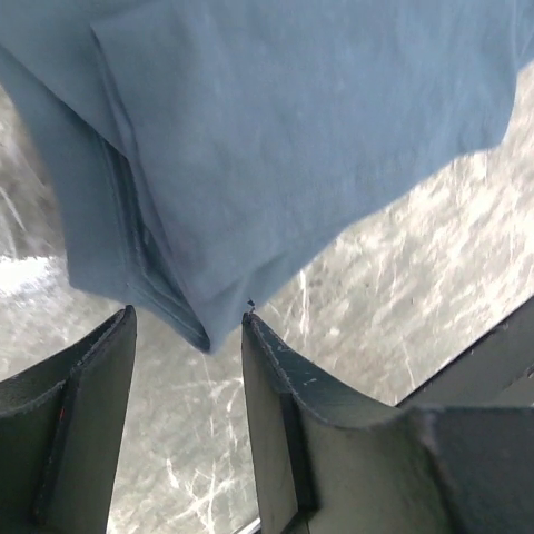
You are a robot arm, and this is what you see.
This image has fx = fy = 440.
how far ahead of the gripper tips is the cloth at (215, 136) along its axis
2.6 in

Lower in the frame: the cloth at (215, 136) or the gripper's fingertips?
the gripper's fingertips

